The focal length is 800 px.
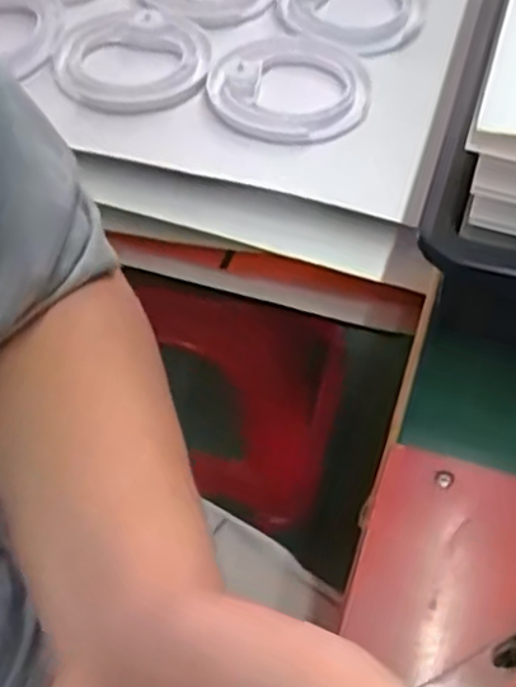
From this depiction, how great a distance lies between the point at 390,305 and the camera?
65.7cm

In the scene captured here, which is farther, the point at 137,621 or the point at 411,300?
the point at 411,300

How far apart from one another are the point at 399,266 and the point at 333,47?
8.83 inches

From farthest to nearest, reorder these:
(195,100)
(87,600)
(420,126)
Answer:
(420,126)
(195,100)
(87,600)

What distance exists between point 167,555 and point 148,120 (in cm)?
48.9

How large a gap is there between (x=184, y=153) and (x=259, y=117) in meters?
0.067

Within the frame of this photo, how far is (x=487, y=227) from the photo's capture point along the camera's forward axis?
1.281 feet

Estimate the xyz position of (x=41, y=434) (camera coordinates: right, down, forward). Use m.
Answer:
(-0.080, 0.034, 0.293)

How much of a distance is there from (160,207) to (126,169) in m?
0.042

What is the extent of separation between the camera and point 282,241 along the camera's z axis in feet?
2.022

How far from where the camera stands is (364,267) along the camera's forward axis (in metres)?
0.600

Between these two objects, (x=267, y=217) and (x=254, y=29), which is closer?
(x=267, y=217)

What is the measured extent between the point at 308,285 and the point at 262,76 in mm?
176

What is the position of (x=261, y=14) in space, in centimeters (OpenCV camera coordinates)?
(0.3, -29.9, 73.9)

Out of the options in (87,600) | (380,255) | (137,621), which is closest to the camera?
(137,621)

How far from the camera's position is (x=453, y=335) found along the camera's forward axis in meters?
0.462

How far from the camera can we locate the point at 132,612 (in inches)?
8.38

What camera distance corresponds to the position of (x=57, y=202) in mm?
326

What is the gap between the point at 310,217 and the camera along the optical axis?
0.606m

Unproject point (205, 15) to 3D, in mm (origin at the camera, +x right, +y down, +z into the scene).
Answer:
(-48, -300, 745)

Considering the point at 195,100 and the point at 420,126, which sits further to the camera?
the point at 420,126

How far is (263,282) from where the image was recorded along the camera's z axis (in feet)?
2.327

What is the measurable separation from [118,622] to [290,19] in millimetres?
631
